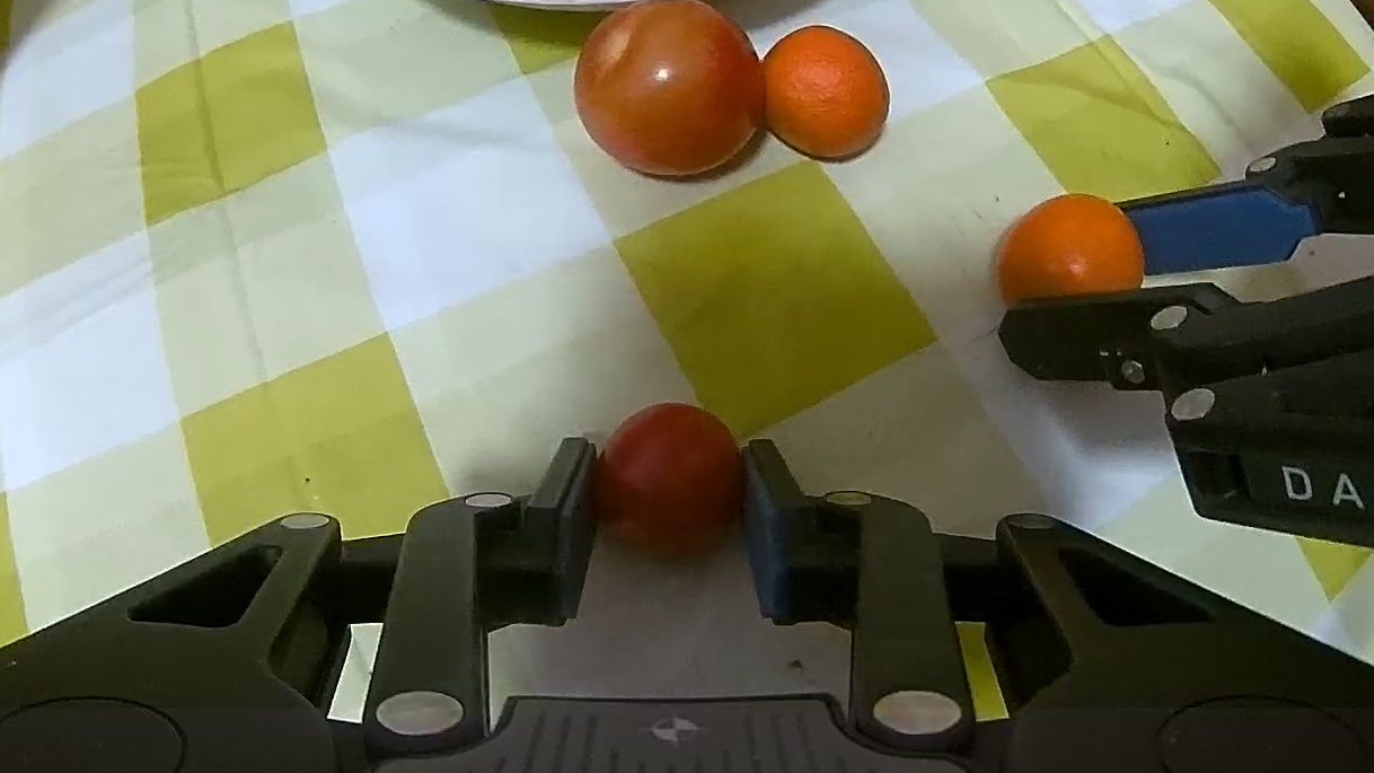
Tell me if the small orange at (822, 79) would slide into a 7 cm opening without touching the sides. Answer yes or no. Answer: yes
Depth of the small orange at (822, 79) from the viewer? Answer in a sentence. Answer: The camera is separated from the small orange at (822, 79) by 7.5 in.
